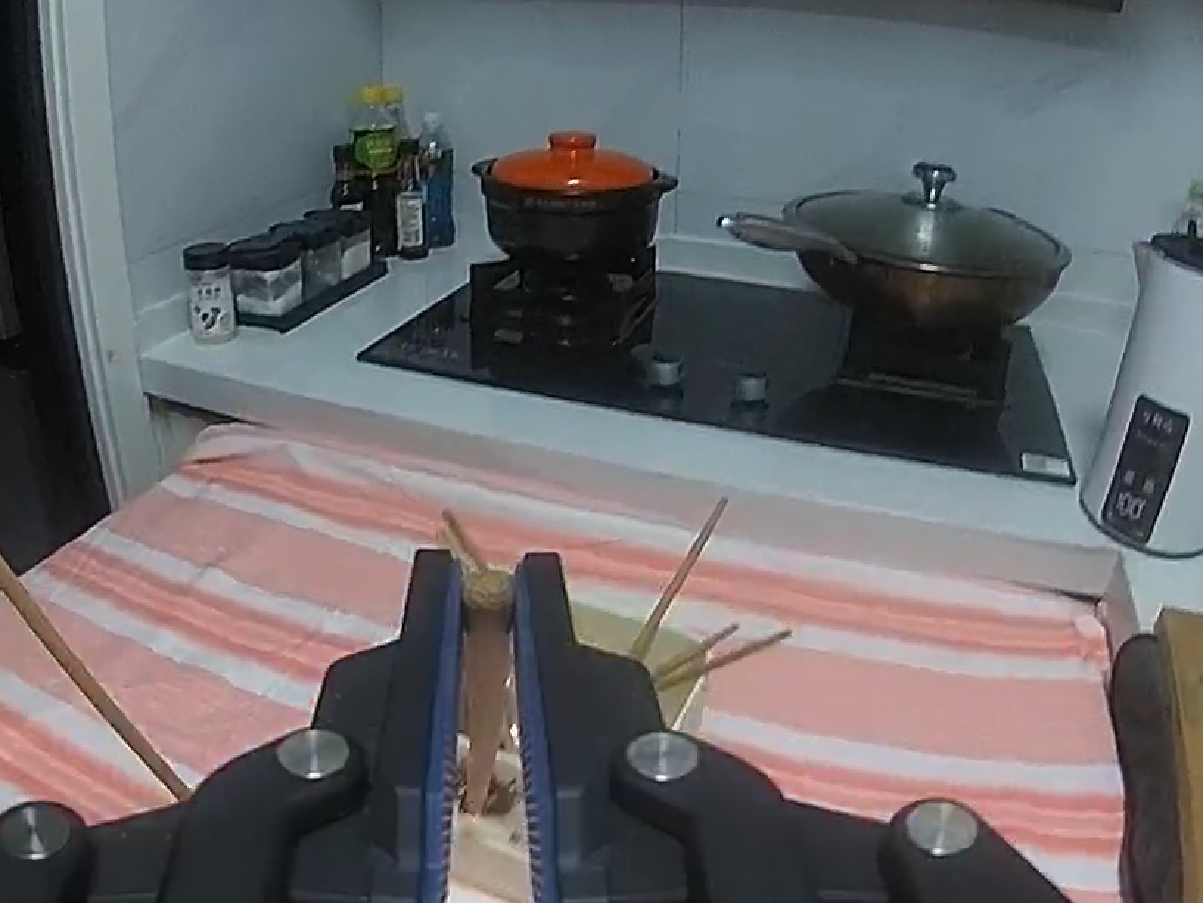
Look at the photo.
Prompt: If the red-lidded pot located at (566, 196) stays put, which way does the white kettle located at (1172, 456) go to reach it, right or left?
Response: Left.

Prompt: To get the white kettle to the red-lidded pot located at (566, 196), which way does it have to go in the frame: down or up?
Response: Up.

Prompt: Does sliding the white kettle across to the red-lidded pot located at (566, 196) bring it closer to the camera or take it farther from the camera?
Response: Farther.

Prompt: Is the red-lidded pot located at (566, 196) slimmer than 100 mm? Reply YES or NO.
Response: NO.

